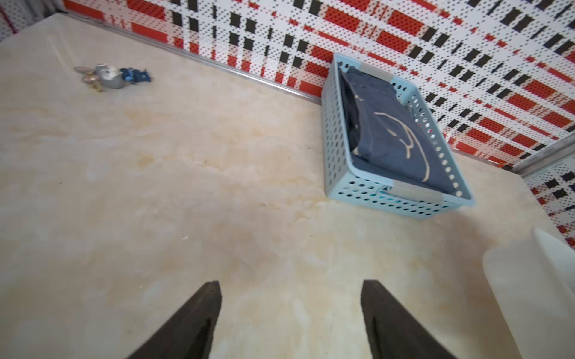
In this image, the depth of point (191, 343) is roughly 72 mm.
Relative to the camera, point (98, 147) sits at a depth of 252 mm.
Of the two, point (273, 294) and point (314, 77), the farther is point (314, 77).
Measured from the camera, point (205, 149) is 299 mm away.
